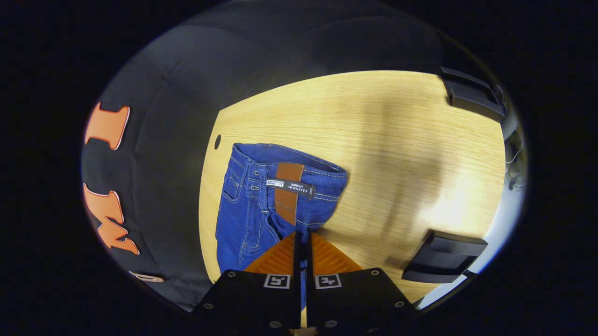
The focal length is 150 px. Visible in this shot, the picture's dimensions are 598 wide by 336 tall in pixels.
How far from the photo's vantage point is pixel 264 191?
0.543ft

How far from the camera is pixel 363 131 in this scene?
0.13 metres

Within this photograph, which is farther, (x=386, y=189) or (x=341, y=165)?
(x=341, y=165)

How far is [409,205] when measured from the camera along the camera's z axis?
0.322ft

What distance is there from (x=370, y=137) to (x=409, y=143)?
0.04m

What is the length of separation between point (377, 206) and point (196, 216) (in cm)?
66.2

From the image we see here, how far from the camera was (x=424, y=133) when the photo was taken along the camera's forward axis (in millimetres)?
94

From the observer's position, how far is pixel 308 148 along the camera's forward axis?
175 millimetres

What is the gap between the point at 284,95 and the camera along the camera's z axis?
220mm

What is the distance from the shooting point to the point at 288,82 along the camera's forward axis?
530 mm

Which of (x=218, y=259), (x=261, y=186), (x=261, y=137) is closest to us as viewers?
(x=261, y=186)

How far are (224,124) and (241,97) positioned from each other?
214 millimetres

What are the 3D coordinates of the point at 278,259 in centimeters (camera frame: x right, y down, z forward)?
(-1.5, 6.9, 8.7)

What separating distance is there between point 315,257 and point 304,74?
0.69 metres

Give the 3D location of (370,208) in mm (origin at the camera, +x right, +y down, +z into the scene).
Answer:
(63, 38, 121)

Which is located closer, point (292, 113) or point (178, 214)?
point (292, 113)

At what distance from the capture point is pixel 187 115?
0.38m
